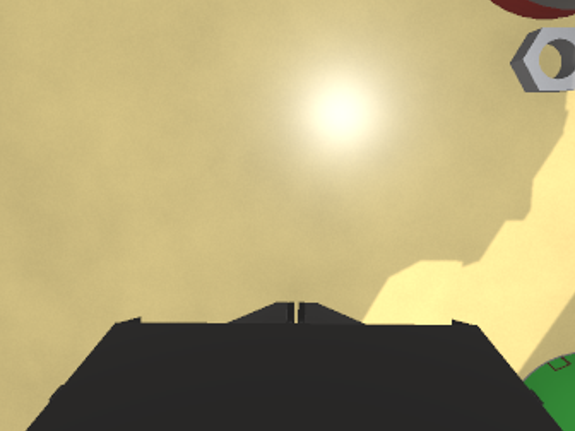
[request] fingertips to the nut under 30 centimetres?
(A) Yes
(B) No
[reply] A
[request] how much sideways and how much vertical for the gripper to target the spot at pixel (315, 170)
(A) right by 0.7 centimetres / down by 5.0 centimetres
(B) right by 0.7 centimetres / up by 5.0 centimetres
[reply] B
